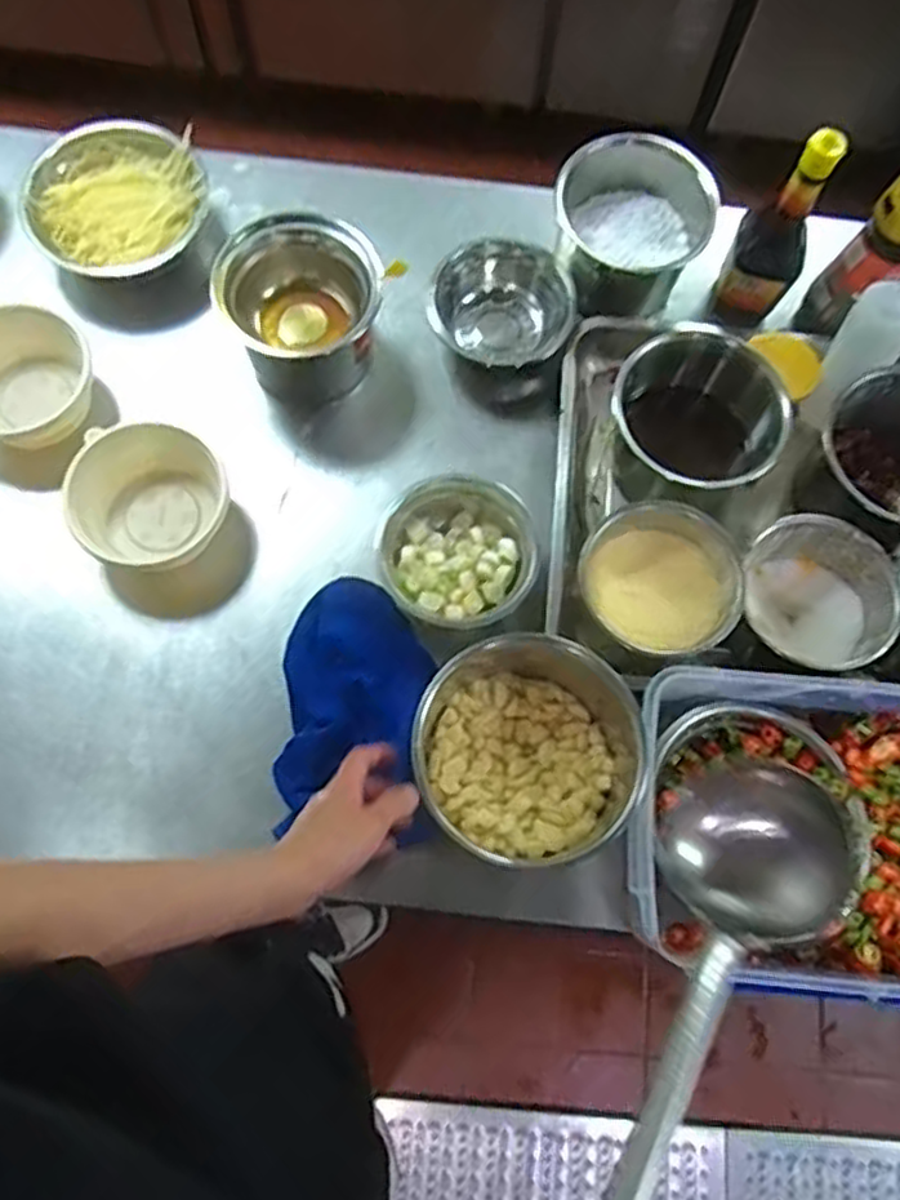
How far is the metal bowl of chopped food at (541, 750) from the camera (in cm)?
71.5
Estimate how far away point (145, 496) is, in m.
0.785
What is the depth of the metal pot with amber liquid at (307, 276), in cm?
85.1
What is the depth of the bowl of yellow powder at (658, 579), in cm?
78.3
